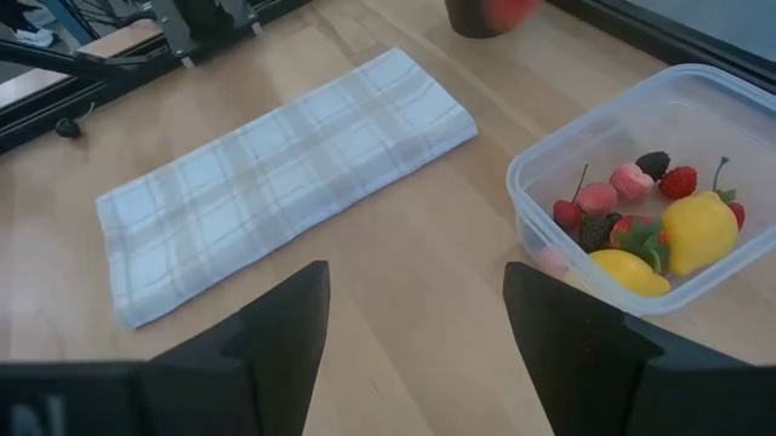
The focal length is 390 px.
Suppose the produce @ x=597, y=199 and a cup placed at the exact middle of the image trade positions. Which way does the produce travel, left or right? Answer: Left.
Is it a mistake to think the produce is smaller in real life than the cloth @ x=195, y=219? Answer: No.
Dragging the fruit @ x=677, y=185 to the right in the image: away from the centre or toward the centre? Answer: Away from the centre.
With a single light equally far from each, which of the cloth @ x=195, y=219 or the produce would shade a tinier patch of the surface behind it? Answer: The produce.
